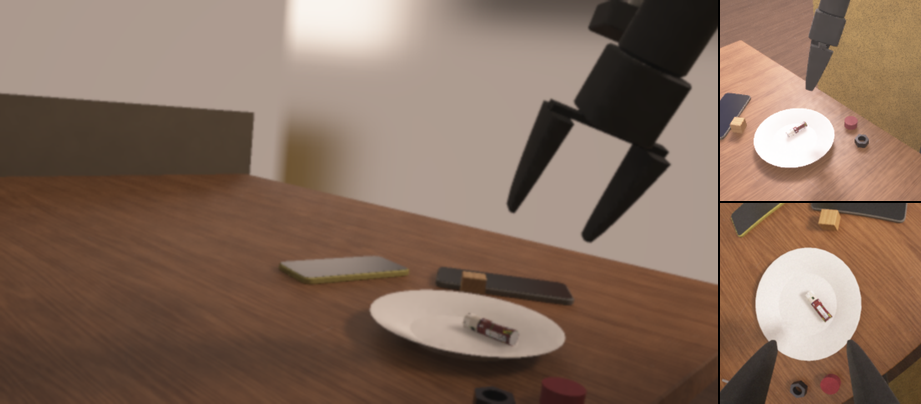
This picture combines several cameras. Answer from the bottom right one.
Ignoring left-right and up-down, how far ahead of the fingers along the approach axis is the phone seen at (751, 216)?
20.8 centimeters.

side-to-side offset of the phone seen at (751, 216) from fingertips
Left: 12.4 centimeters.

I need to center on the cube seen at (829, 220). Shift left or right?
Right.

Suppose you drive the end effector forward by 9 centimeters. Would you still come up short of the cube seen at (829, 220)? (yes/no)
Yes.

